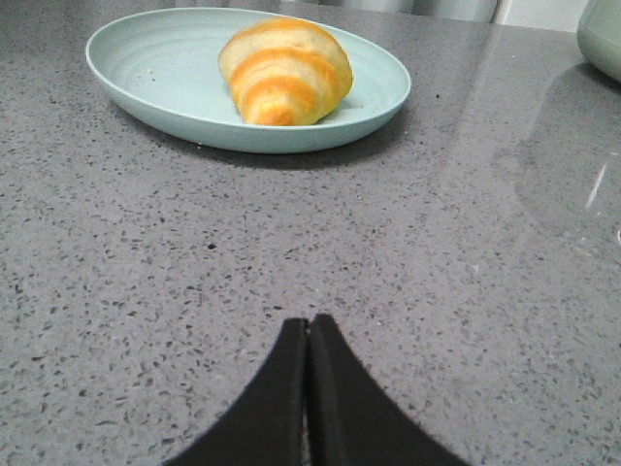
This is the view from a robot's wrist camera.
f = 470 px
Pick the farther one: the spot at pixel (515, 306) or the spot at pixel (201, 146).
=> The spot at pixel (201, 146)
Pick the farther one: the spot at pixel (538, 264) or the spot at pixel (590, 374).
=> The spot at pixel (538, 264)
Pick the farther one: the spot at pixel (263, 350) or the spot at pixel (71, 127).
=> The spot at pixel (71, 127)
I need the actual distance from the spot at pixel (201, 146) to the spot at pixel (263, 350), not the on-screen one.
=> About 0.142 m
Along the viewing direction, how far away is the spot at pixel (503, 433)?
=> About 0.150 m
